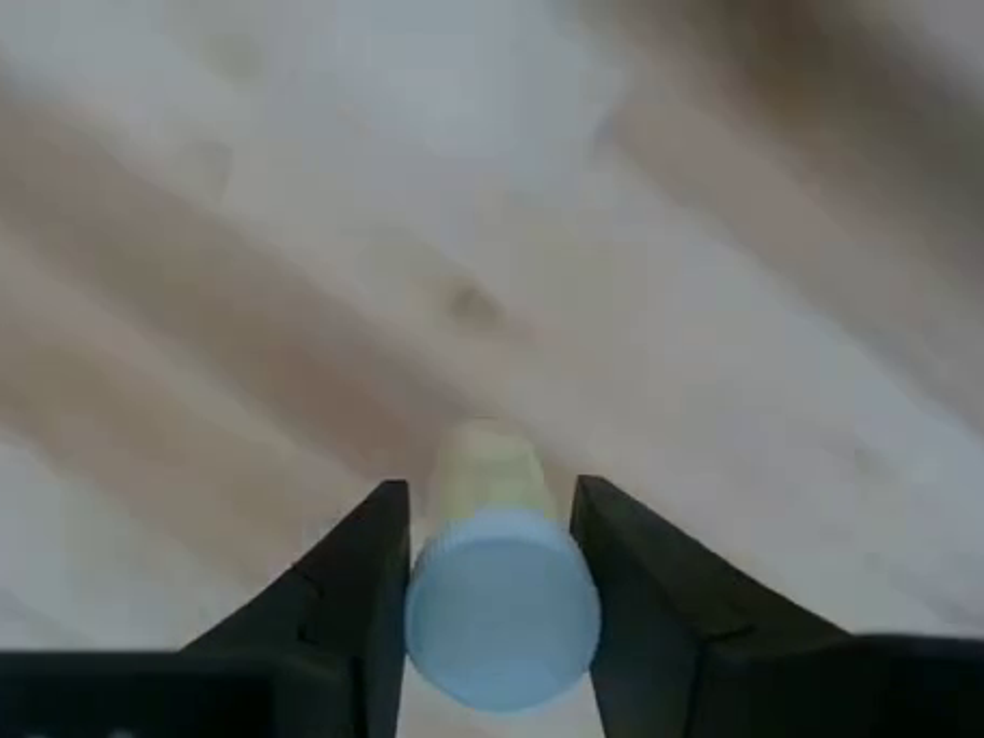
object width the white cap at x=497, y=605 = 2.3 centimeters
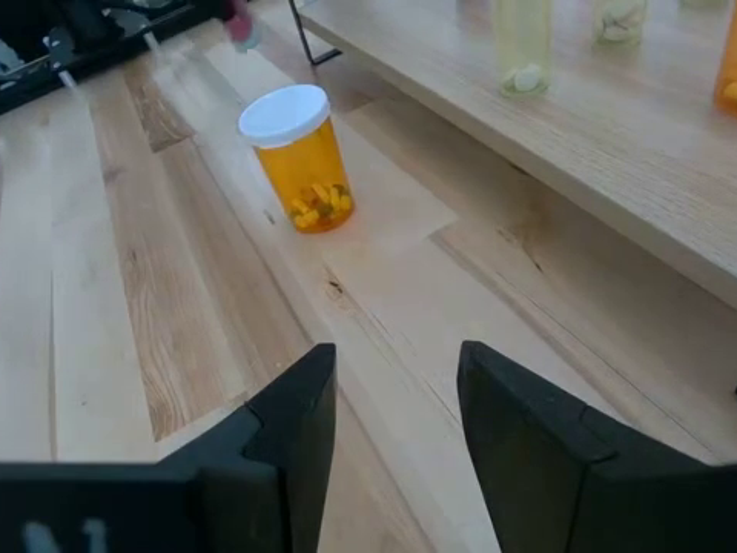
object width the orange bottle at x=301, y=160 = 4.1 centimeters
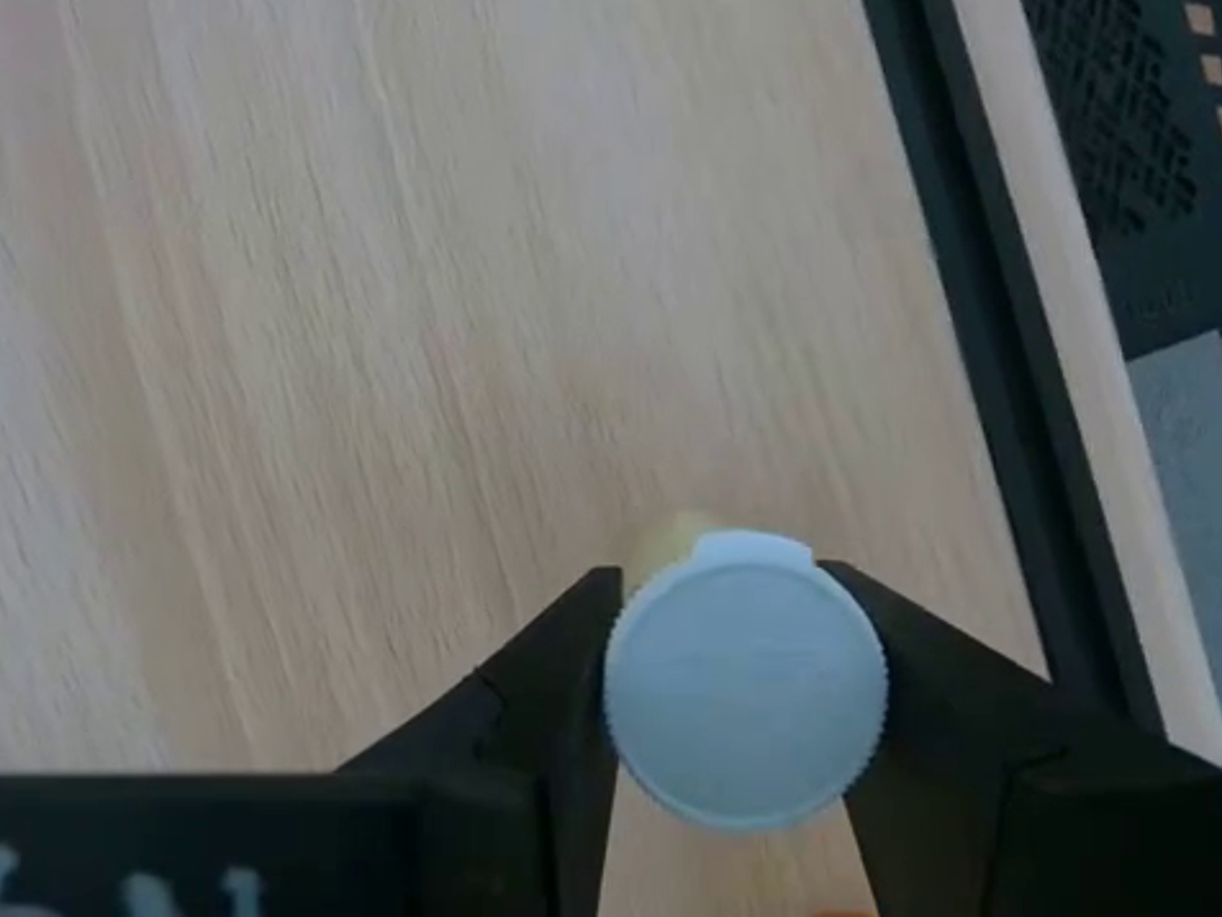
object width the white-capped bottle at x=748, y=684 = 2.6 centimeters
